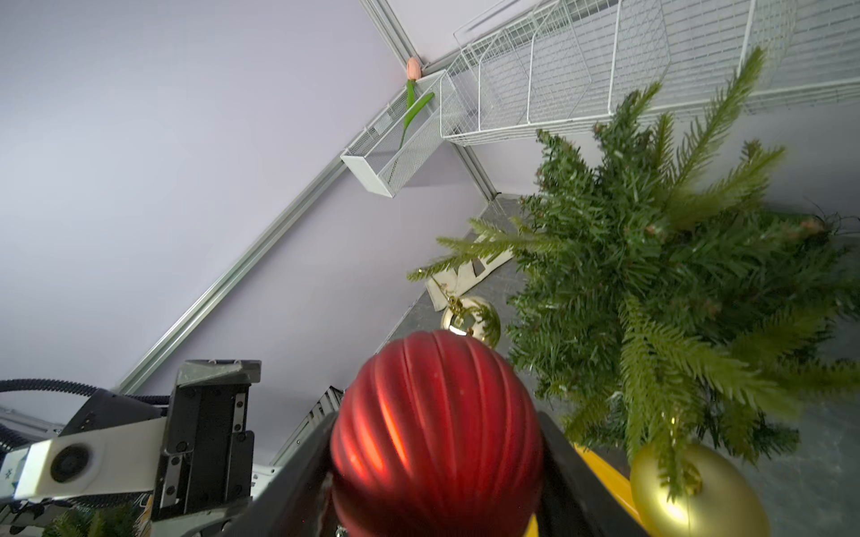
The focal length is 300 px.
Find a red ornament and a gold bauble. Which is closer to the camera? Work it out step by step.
Red ornament: at (437, 442), depth ≈ 6.5 cm
Gold bauble: at (721, 511), depth ≈ 14.6 cm
Compare the depths: 6.5 < 14.6
Closer: red ornament
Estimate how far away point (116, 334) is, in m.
0.57
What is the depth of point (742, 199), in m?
0.20
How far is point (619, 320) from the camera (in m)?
0.24
